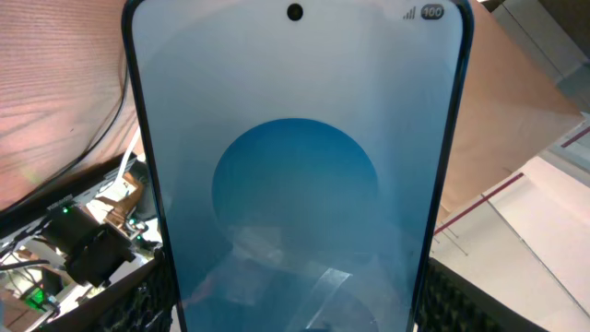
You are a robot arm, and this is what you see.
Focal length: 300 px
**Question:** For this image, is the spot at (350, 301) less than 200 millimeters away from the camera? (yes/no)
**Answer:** Yes

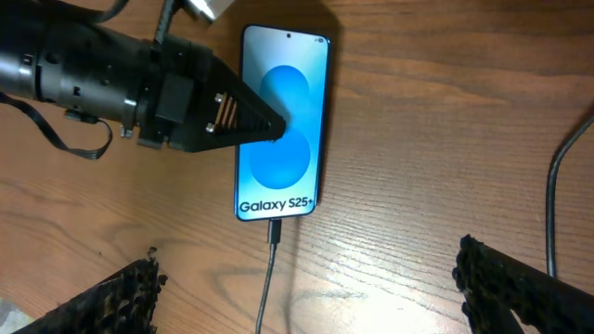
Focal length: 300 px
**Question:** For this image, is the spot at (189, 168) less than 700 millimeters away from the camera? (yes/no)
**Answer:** Yes

